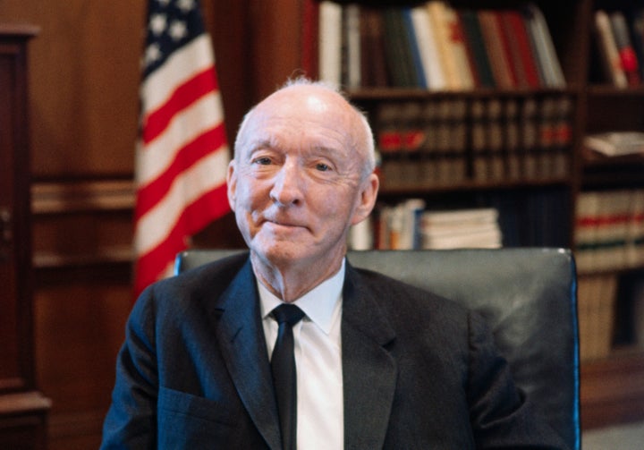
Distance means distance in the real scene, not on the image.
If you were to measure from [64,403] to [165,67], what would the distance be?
1207 mm

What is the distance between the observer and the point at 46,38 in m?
2.96

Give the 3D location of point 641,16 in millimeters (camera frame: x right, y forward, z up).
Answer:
(1292, 3676, 842)

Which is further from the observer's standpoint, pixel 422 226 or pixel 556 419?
pixel 422 226

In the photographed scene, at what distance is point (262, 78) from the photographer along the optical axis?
3.19m

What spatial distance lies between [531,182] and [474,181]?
0.76 ft

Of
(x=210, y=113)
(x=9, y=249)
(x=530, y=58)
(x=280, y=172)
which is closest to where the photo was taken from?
(x=280, y=172)

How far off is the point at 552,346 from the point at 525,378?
81 millimetres

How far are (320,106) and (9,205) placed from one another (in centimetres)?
120

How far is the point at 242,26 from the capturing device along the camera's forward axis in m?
3.29

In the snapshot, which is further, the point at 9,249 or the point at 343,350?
the point at 9,249

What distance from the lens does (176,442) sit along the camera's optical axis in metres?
1.44

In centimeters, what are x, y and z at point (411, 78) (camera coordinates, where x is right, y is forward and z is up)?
(32, 322, 52)

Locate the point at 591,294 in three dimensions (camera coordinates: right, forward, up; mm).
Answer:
(1107, 3736, -286)

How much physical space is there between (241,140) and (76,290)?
1.71 m

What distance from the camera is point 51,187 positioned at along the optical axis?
301 centimetres

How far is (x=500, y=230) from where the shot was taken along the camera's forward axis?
3.44m

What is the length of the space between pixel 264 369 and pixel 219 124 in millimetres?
1500

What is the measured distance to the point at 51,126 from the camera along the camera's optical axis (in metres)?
2.99

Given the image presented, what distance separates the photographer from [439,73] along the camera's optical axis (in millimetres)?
3240

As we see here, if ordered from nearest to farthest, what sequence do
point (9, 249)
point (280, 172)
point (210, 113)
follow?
point (280, 172) < point (9, 249) < point (210, 113)

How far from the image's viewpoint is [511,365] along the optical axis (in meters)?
1.70

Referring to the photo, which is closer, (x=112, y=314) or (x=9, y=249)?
(x=9, y=249)
